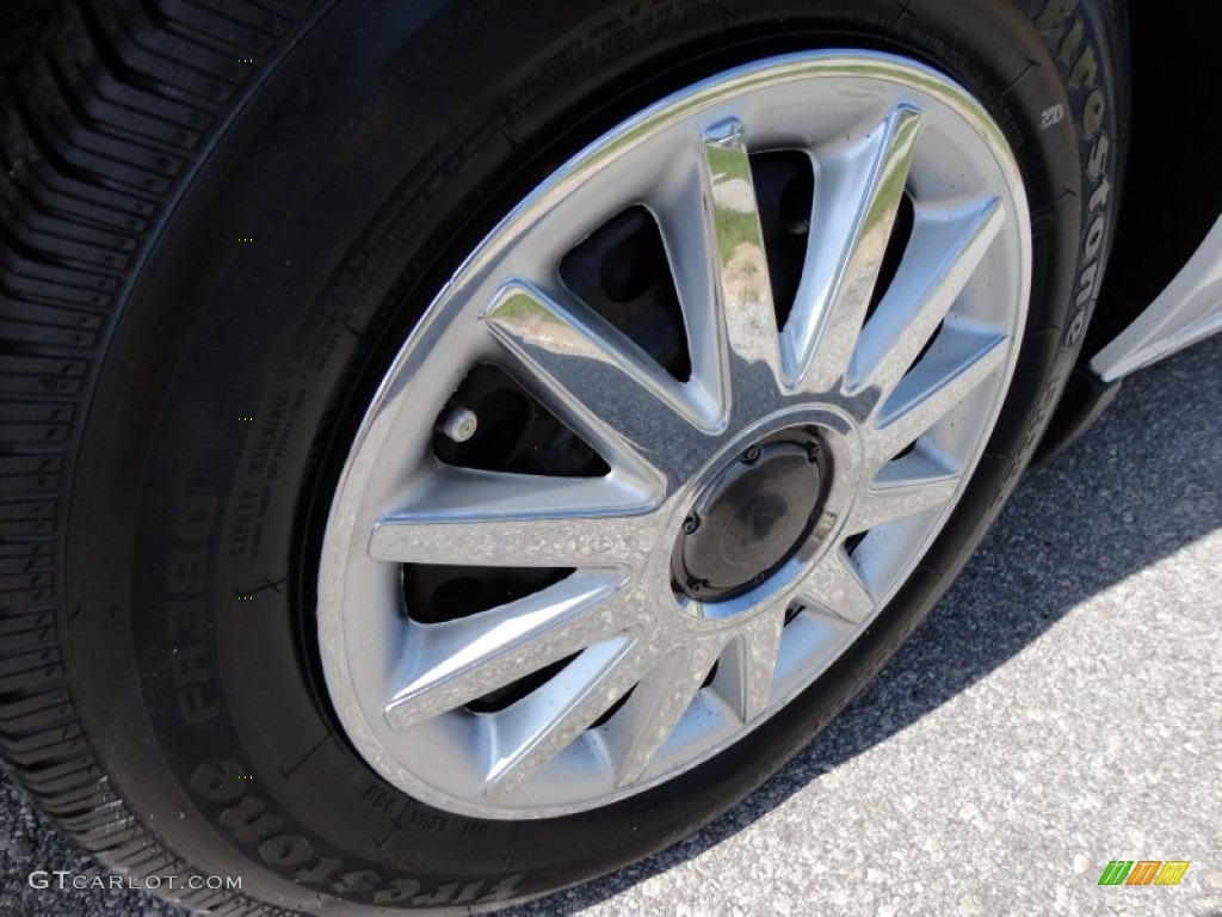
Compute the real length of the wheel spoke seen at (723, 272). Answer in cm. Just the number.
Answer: 12.6
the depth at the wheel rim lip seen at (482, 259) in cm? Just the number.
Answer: 71.6
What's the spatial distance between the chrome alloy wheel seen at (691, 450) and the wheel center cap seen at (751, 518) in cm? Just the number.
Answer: 7.2
